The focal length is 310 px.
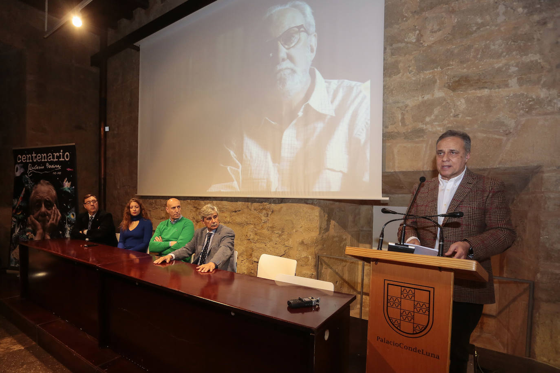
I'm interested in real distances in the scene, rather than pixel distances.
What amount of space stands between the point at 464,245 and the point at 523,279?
145 centimetres

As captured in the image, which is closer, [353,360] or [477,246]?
[477,246]

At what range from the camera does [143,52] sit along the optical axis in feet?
18.7

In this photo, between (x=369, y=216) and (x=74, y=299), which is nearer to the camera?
(x=74, y=299)

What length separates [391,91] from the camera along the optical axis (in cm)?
305

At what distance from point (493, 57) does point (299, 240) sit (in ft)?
8.08

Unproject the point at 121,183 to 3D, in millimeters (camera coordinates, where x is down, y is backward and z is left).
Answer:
(-53, -6266, 3174)

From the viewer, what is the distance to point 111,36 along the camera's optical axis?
258 inches

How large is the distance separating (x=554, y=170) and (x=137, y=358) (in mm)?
3346

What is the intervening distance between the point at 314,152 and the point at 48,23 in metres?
6.03

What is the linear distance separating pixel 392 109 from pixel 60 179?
5.21m

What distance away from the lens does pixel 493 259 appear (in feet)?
10.9

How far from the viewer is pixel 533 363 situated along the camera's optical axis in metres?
2.37

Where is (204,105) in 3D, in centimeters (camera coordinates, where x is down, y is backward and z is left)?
(-120, -465, 113)

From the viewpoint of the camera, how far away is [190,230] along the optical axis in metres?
3.65

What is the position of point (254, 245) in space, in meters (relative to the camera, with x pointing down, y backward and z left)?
(0.74, -3.95, 0.32)

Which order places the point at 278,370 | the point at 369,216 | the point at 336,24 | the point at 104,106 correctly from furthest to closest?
the point at 104,106 > the point at 369,216 > the point at 336,24 > the point at 278,370

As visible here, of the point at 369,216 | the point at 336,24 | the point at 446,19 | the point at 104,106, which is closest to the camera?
the point at 446,19

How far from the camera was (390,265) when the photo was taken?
5.07ft

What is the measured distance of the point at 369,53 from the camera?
3.09 m

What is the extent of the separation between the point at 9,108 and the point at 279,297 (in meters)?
6.75

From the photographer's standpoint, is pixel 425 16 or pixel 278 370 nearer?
pixel 278 370

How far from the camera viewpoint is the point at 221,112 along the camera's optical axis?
4414 mm
